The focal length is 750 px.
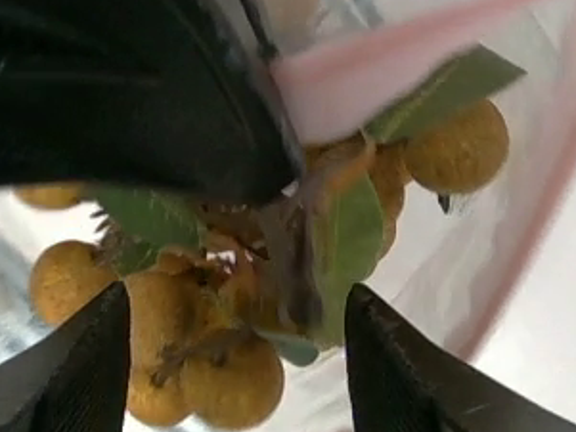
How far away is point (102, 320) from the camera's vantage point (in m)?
0.128

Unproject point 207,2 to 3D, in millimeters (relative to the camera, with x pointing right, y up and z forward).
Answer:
(-9, 24, 82)

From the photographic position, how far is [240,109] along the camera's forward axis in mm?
97

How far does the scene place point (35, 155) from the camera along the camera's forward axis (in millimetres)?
91

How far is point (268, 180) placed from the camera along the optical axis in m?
0.116

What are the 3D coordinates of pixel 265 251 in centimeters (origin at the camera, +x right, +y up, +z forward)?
(-0.6, -0.7, 16.1)

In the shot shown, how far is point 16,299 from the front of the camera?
0.422 metres

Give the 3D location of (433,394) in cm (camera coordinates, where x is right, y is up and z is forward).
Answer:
(1.7, -2.2, 9.1)

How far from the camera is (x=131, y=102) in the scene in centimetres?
8.9

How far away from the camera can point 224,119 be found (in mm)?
98

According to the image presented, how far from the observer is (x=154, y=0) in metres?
0.075

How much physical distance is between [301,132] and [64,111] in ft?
0.144

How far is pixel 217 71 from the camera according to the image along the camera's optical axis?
0.292 ft
